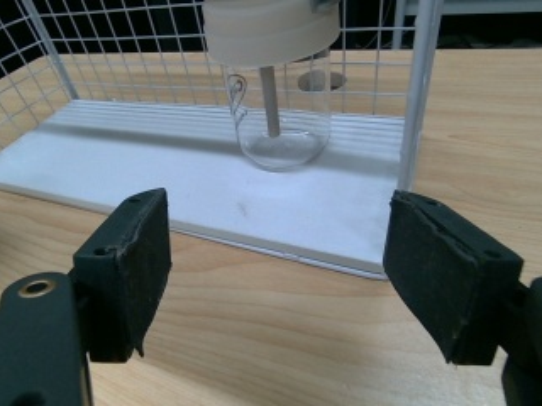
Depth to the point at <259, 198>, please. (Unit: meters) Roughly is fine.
0.26 meters
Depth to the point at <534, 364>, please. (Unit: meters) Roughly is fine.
0.07 meters
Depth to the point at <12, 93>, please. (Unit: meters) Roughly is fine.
0.53 meters
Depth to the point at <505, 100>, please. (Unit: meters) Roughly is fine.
0.33 meters
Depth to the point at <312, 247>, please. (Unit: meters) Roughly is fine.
0.22 meters
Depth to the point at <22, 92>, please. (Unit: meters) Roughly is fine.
0.52 meters
